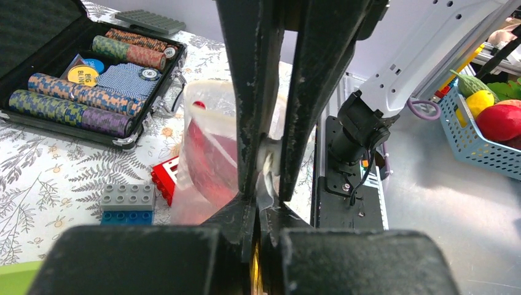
[request] What distance is the floral-print table cloth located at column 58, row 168 from the robot's fingertips?
[reply] 38.9 centimetres
[request] Align with the red building block located at column 163, row 173: left or right?
[reply] left
[request] Distance the end effector must still advance to come level with the red building block located at column 163, row 173?
[reply] 14.3 centimetres
